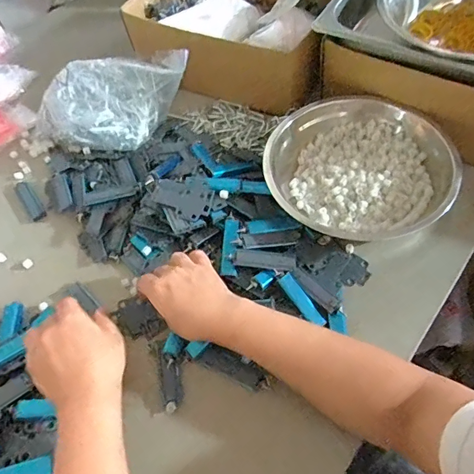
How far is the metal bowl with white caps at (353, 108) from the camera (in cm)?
57.2
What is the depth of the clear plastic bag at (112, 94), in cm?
66.2
